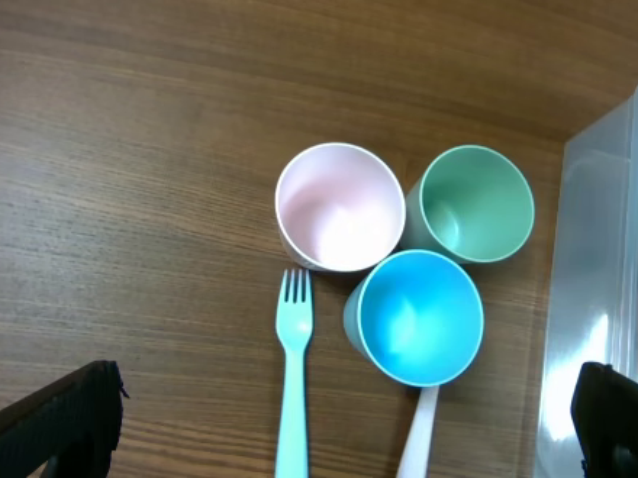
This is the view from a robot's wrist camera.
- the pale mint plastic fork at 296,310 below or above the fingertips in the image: above
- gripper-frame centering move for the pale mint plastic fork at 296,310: 3.8 centimeters to the left, then 13.0 centimeters down
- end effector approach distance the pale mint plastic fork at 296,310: 19.6 centimeters
